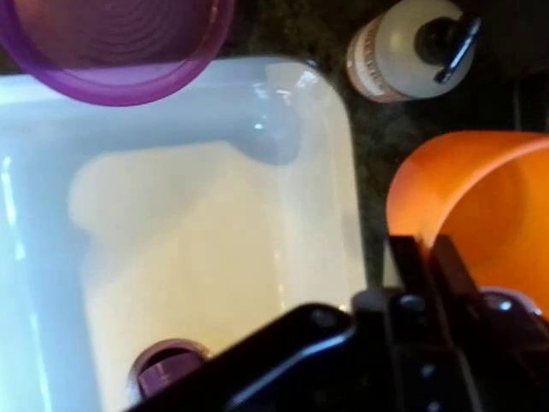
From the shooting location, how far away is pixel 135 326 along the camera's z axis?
75.7 centimetres

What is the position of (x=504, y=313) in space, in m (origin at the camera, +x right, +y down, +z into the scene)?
(0.045, 0.021, 0.121)

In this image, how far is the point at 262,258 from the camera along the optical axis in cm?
75.5

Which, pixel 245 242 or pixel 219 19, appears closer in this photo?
pixel 219 19

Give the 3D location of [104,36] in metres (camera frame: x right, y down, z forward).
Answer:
(-0.133, -0.133, 0.500)

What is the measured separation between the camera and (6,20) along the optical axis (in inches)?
19.14

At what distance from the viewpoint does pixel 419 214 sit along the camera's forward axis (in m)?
0.17

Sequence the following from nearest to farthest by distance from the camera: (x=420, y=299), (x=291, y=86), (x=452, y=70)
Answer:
(x=420, y=299)
(x=452, y=70)
(x=291, y=86)

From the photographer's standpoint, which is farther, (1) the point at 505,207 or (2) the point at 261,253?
(2) the point at 261,253

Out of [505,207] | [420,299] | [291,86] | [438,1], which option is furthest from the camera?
[291,86]

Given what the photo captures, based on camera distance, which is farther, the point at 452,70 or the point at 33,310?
the point at 33,310

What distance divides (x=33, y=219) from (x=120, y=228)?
9.4cm

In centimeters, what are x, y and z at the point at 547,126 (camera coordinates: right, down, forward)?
(21.6, -6.3, 48.6)

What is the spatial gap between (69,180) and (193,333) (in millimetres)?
231

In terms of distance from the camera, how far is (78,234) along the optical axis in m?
0.73

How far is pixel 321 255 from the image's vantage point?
2.301 ft

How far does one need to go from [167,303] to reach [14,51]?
0.37m

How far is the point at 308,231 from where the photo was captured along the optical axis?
2.364 ft

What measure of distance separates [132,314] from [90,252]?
3.52 inches

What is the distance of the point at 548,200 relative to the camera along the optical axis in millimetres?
216

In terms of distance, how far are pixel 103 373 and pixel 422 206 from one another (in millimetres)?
668

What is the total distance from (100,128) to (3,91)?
18.7 cm

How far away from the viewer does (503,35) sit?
434mm
